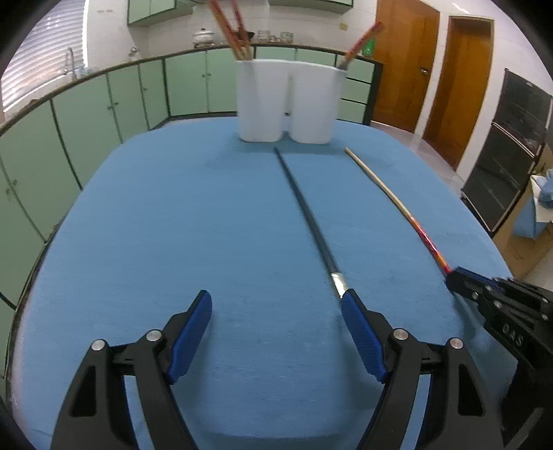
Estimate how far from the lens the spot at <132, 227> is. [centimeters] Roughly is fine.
approx. 17 centimeters

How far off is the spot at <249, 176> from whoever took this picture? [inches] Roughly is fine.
approx. 9 inches

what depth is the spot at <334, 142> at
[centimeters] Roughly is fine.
approx. 31 centimeters

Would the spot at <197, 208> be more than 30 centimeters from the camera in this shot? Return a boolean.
false

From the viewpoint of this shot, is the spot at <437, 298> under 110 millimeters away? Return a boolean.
false

